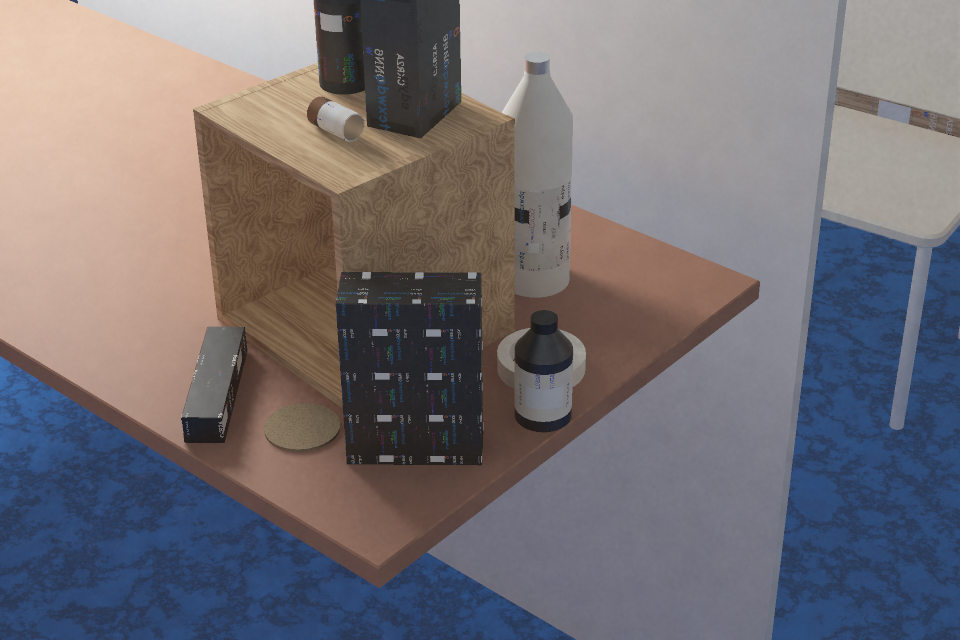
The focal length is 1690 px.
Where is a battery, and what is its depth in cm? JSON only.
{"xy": [335, 118], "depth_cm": 186.0}
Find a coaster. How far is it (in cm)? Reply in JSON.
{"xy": [302, 427], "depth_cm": 191.3}
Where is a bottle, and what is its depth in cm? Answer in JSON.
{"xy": [543, 375], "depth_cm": 186.3}
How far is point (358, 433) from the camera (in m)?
1.84
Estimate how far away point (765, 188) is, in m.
2.23
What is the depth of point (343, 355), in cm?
178.0
